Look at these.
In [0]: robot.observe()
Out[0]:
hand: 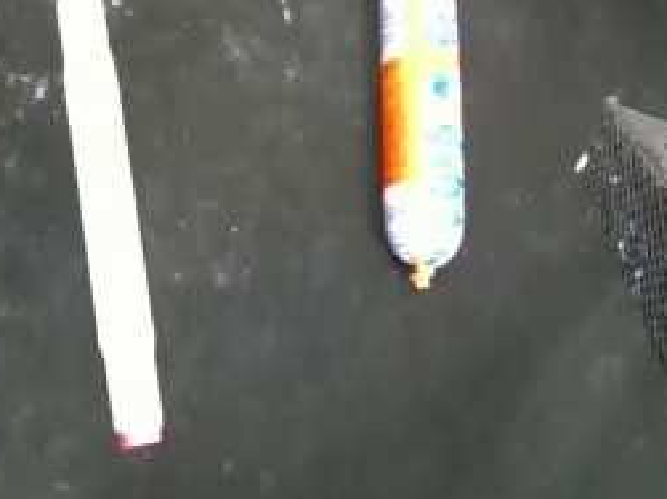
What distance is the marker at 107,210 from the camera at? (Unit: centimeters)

26.6

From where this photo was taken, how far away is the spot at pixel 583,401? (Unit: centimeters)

35.0

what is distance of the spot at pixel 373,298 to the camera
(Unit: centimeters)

31.5

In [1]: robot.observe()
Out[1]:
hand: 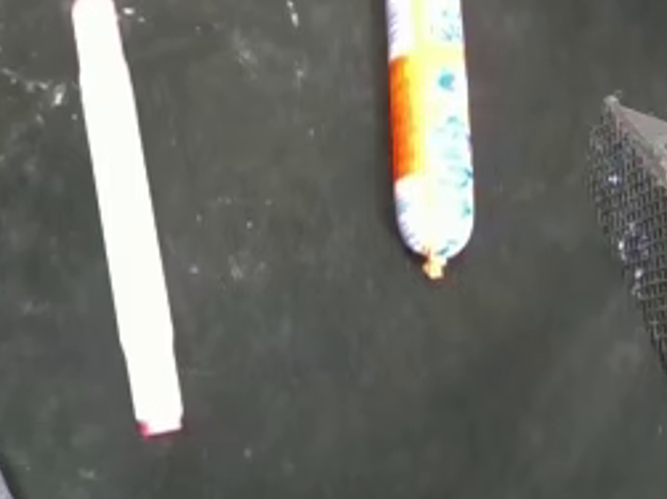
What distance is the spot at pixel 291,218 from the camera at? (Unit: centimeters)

31.1

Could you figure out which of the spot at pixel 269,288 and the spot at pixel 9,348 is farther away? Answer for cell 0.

spot at pixel 269,288

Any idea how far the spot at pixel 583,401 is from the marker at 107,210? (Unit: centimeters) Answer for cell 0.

19.7

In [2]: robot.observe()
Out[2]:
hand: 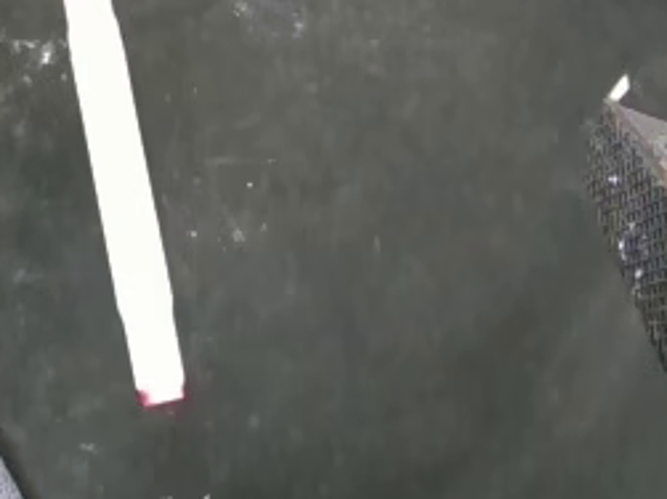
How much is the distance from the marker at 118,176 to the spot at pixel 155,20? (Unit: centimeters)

6.2

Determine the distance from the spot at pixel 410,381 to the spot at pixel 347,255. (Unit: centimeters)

4.6

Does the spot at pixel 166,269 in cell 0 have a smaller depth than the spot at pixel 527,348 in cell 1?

Yep.

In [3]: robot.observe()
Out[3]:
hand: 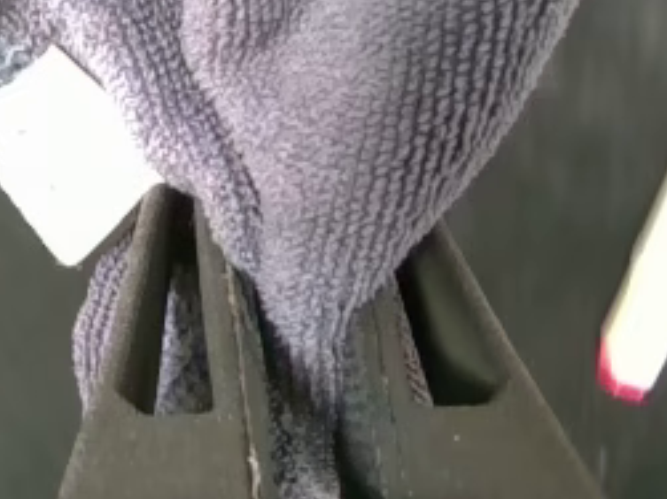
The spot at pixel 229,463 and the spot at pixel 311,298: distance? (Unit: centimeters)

2.5

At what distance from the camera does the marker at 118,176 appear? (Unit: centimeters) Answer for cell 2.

26.3

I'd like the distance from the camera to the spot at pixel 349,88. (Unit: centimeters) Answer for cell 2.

31.5

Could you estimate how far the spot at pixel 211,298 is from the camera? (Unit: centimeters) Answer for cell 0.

28.4

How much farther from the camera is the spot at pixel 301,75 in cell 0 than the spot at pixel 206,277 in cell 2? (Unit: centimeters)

4.5

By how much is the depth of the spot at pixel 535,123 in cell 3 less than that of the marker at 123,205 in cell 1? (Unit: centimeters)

4.0

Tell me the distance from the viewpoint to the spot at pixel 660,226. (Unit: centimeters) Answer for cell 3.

24.7

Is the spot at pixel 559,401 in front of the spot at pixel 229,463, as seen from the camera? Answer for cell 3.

Nope.

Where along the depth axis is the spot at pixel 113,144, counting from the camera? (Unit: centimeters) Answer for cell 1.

28.0

